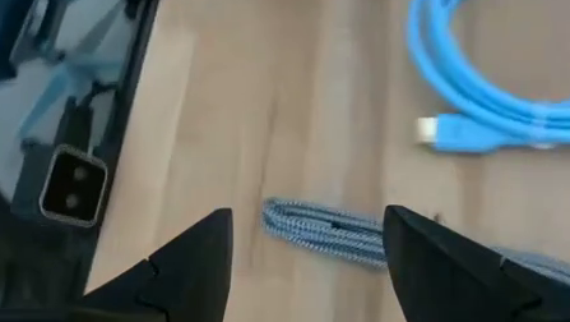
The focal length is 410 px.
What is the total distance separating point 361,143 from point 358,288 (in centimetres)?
8.0

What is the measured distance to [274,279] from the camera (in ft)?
0.753

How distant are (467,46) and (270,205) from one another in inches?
5.76

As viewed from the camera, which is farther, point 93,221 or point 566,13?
point 93,221

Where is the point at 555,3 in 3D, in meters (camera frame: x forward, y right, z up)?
(0.236, 0.152, 0.089)

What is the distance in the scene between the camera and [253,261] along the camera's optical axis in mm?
237

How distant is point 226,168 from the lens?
26.3 centimetres

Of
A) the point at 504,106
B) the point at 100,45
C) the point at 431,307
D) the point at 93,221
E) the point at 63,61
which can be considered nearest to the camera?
the point at 431,307

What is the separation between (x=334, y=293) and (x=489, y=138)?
11.1 centimetres

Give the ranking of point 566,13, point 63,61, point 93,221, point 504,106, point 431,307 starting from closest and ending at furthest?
point 431,307 → point 504,106 → point 566,13 → point 93,221 → point 63,61

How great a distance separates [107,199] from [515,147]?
0.252 m

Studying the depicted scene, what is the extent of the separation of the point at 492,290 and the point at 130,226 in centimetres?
24.5

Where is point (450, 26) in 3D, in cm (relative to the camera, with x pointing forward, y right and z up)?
(25.0, 9.9, 8.1)

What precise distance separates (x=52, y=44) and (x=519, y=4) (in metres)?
1.203

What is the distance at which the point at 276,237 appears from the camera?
23.7 cm

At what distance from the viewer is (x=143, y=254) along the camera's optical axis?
259 mm

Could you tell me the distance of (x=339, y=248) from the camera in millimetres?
217

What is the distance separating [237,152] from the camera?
26.4 cm

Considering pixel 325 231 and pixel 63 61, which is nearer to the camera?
pixel 325 231

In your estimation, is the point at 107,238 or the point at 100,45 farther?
the point at 100,45

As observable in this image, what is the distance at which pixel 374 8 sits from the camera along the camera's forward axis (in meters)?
0.270

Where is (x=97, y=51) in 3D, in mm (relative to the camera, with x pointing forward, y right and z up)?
(1502, -702, 408)

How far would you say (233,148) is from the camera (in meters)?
0.266
